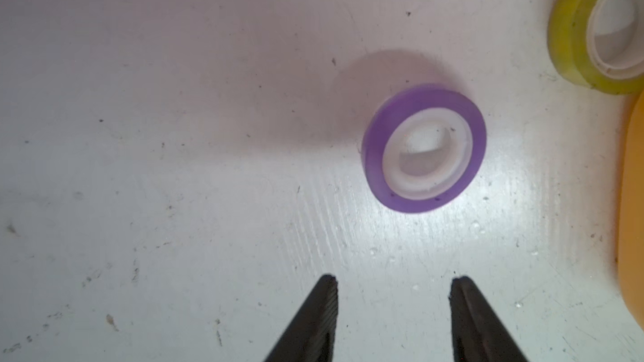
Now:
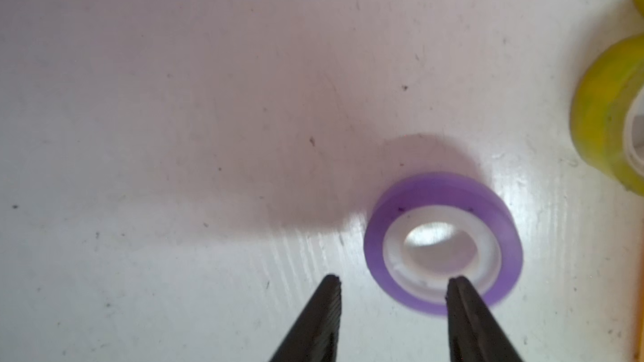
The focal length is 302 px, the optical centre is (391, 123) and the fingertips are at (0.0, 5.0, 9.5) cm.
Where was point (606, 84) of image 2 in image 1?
[571, 0]
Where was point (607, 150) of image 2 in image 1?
[575, 57]
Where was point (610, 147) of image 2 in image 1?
[576, 54]
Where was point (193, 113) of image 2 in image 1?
[238, 39]
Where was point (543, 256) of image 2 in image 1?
[529, 163]
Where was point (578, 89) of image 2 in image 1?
[552, 11]
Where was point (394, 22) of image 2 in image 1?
out of view
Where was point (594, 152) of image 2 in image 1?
[567, 65]
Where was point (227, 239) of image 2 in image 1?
[265, 148]
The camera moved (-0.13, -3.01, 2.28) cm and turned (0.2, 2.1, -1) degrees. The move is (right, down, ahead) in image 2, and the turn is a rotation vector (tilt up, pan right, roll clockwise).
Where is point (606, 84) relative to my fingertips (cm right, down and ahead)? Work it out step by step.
In image 1: (571, 0)
Lens distortion: small, but non-square pixels can throw off triangulation
Depth: about 9.2 cm
Right of the camera = (x - centre x) * depth / focal length = (606 - 391) * 9.2 / 302 = 6.5 cm
Down from the camera = (y - centre y) * depth / focal length = (84 - 123) * 9.2 / 302 = -1.2 cm
From the fingertips = (right, down, depth) - fingertips = (6.5, -1.2, 9.2) - (0.0, 5.0, 9.5) = (6.5, -6.2, -0.3) cm
Between the fingers? no
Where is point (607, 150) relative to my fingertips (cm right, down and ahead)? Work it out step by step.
In image 1: (575, 57)
Lens distortion: small
Without the rotation = (575, 57) rotated by (-0.2, -2.1, 1) degrees = (561, 63)
Parallax in y = 63 - 150 = -87 px
Pixels from centre = 63 - 123 = -60 px
Depth = (focal length * move down - pixels from centre * move ahead) / parallax = (302 * (-3.01) - (-60) * 2.28) / (-87) = (-909.02 - (-136.8)) / (-87) = -772.22 / (-87) = 8.9 cm
Right of the camera = (x - centre x) * depth / focal length = (607 - 391) * 8.9 / 302 = 6.4 cm
Down from the camera = (y - centre y) * depth / focal length = (150 - 123) * 8.9 / 302 = 0.8 cm
From the fingertips = (right, down, depth) - fingertips = (6.4, 0.8, 8.9) - (0.0, 5.0, 9.5) = (6.4, -4.2, -0.6) cm
Between the fingers? no
